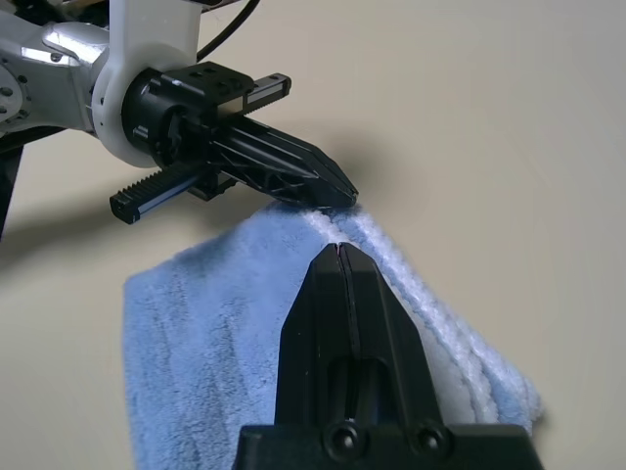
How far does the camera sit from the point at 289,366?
8 centimetres.
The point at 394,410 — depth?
7 centimetres.
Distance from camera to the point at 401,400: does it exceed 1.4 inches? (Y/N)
Y.
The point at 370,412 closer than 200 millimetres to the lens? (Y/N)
Y.
